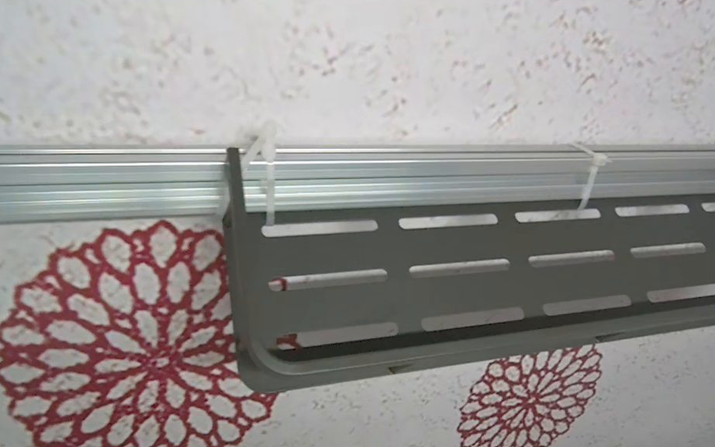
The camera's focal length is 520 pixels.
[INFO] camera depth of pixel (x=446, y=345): 30 centimetres.
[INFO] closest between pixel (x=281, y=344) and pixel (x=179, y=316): Pixel (x=281, y=344).
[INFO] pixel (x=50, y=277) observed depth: 34 centimetres.
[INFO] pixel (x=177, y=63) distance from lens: 30 centimetres.
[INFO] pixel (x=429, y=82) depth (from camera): 34 centimetres.
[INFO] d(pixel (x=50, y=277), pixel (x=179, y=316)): 9 centimetres.
